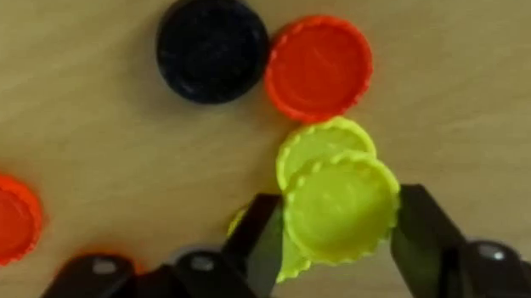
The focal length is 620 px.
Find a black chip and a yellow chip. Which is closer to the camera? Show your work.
Black chip: at (211, 33), depth ~ 17.2 cm
Yellow chip: at (332, 137), depth ~ 19.8 cm
Compare the depths: 17.2 < 19.8
Closer to the camera: black chip
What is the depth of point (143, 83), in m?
0.184
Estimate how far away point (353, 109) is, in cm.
19.9
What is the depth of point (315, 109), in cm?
19.1
